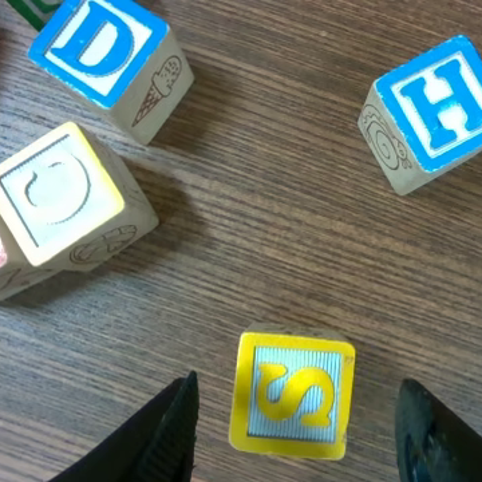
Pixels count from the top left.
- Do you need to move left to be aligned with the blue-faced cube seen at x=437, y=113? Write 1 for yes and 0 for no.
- 0
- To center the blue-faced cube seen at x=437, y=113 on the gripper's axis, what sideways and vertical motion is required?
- right 1.5 in, up 2.1 in
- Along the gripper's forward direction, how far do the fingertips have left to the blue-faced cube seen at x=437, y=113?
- around 1.9 in
